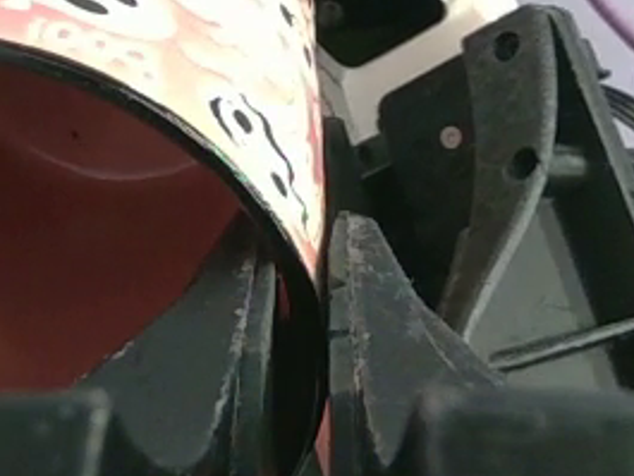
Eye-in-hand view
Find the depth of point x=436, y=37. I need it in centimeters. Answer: 27.8 cm
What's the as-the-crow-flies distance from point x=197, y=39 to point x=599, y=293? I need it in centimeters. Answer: 13.7 cm
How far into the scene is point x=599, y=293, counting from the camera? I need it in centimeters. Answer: 23.0 cm
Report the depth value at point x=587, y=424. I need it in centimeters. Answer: 3.5 cm
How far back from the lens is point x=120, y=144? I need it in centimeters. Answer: 18.7 cm
